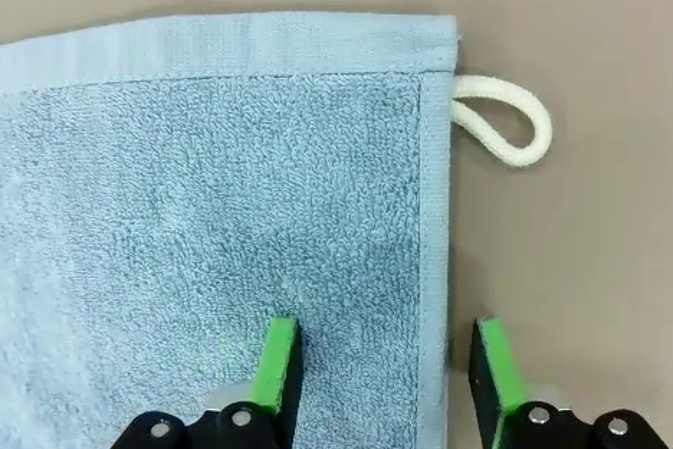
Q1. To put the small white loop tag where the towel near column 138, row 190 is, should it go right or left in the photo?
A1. left

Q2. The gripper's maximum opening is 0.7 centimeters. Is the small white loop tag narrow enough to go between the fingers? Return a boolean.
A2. false

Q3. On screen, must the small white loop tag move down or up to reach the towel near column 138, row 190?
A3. down

